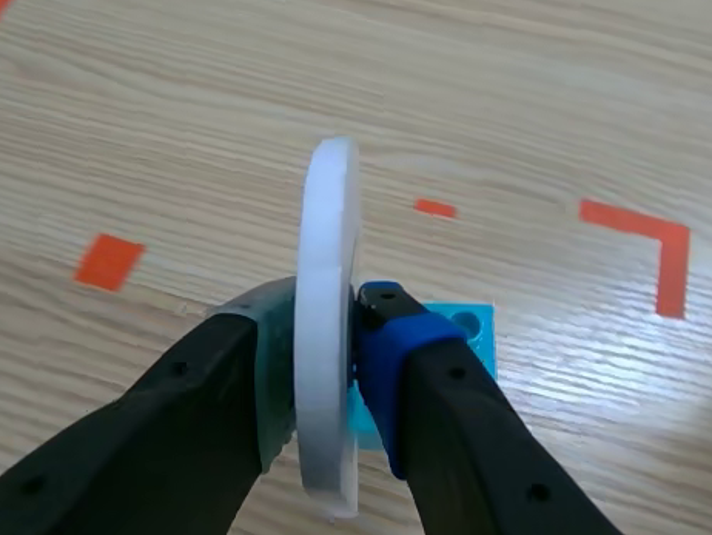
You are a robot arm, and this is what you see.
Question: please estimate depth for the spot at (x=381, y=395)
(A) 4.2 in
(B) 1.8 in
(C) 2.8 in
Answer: A

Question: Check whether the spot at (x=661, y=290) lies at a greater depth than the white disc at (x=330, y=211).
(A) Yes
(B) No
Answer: A

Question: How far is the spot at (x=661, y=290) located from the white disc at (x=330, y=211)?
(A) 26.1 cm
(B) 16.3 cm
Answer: B

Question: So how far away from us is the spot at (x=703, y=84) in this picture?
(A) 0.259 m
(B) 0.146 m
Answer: A

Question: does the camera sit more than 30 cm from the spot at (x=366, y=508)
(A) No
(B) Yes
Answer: A

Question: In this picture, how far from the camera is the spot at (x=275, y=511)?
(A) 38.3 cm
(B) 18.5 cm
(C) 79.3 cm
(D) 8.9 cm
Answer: B

